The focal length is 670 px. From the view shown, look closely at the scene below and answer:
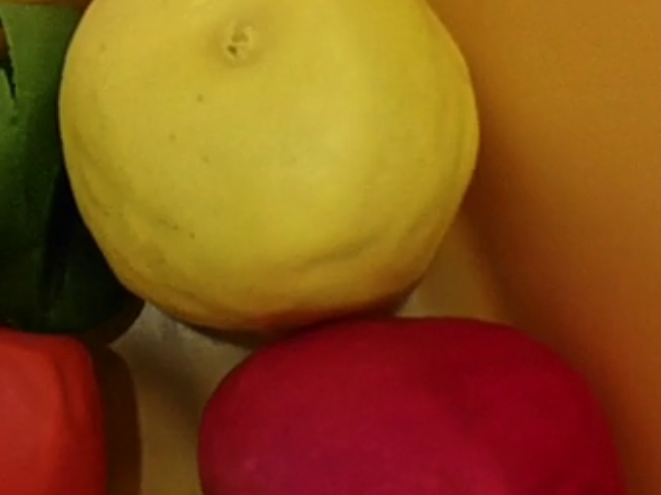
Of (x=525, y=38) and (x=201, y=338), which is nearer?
(x=525, y=38)

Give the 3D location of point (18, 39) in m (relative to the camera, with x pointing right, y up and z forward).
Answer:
(-0.054, 0.035, 0.102)

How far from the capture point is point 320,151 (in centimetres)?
9.0

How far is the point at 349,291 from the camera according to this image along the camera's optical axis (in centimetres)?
10.1

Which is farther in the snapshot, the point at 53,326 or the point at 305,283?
the point at 53,326

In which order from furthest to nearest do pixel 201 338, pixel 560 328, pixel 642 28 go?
pixel 201 338, pixel 560 328, pixel 642 28

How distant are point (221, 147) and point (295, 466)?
43 mm

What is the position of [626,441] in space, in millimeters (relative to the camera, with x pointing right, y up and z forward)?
(50, -33, 101)

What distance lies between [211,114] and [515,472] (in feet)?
0.20

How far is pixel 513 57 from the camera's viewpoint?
100 mm

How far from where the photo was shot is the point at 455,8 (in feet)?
0.35

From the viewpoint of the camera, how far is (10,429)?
0.338ft

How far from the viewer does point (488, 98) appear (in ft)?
0.37

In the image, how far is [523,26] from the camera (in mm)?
94

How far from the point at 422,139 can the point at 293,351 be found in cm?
3.7

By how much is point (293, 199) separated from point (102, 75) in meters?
0.03

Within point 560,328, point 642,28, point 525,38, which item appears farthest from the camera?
point 560,328

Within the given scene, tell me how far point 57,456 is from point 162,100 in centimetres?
6.3

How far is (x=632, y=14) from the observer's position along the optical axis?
0.07 m

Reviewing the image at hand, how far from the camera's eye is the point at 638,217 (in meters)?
0.08

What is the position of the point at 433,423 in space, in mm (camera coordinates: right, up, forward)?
(13, -23, 84)

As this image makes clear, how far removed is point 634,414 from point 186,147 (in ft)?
0.26
